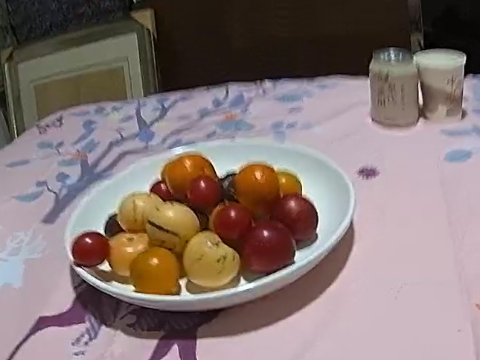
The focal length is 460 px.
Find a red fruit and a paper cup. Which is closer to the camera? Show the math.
Red fruit: pixel (267, 248), depth ≈ 33.0 cm
Paper cup: pixel (440, 67), depth ≈ 48.3 cm
Depths: 33.0 < 48.3
Closer to the camera: red fruit
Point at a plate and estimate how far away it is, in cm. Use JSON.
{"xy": [325, 185], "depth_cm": 41.4}
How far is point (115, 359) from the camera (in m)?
0.320
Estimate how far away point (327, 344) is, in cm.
29.3
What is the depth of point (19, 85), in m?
1.614
